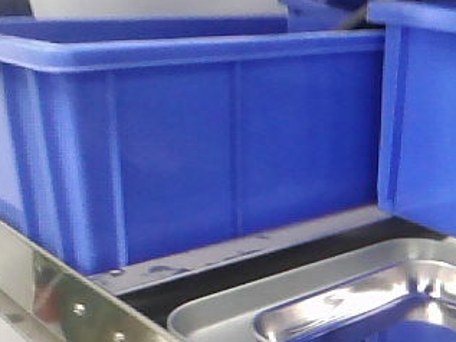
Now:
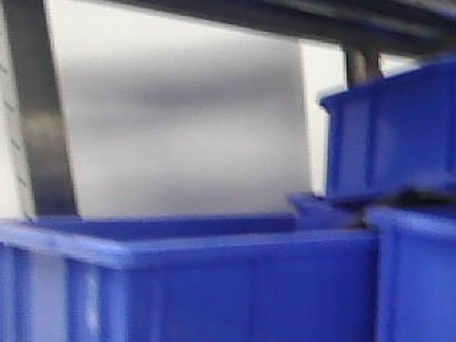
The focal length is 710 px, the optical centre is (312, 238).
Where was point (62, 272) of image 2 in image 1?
out of view
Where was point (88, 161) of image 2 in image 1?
out of view
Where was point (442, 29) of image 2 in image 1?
out of view
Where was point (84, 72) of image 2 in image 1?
out of view
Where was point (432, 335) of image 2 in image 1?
[444, 154]
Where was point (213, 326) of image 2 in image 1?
[185, 146]
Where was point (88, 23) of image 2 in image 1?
out of view
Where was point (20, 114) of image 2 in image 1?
out of view
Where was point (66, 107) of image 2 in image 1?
out of view
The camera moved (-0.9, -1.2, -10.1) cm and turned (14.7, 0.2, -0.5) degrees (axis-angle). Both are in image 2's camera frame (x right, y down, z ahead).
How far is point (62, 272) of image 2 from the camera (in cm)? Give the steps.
Same point in image 1: out of view, so can't triangulate
Estimated depth ≈ 67.1 cm
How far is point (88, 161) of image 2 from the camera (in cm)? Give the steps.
Same point in image 1: out of view, so can't triangulate
Estimated depth ≈ 106.7 cm
